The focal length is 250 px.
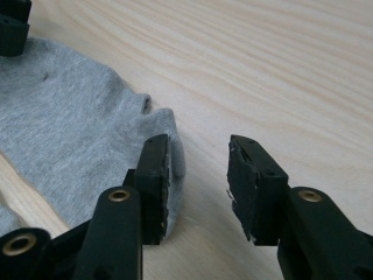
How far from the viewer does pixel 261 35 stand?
179 millimetres

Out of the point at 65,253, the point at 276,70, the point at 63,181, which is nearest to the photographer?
the point at 65,253

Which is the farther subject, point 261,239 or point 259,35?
point 259,35

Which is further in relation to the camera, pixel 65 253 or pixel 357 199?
pixel 357 199

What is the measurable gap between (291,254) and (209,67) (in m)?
0.128

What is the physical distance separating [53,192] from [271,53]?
155 millimetres

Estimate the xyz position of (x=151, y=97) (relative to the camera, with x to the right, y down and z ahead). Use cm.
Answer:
(-2.2, -2.6, 15.7)

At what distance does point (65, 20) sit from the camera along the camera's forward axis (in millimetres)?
201

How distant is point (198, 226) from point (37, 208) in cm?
8.1

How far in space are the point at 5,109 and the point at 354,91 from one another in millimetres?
216

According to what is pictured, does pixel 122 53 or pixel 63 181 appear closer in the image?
pixel 63 181

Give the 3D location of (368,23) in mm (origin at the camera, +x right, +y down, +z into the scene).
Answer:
(126, -80, 179)

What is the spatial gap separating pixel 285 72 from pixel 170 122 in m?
0.092

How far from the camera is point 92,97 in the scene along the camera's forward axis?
153 mm

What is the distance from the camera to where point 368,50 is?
16.7cm

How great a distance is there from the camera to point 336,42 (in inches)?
6.77

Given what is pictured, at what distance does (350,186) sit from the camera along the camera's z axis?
12.5cm

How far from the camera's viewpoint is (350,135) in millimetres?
138

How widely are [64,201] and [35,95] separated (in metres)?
0.091

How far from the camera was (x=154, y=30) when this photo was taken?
0.188 meters

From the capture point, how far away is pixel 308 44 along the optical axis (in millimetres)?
172

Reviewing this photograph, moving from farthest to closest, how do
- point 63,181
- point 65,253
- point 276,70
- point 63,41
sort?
point 63,41, point 276,70, point 63,181, point 65,253

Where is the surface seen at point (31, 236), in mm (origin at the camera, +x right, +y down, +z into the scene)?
(-36, 23, 58)
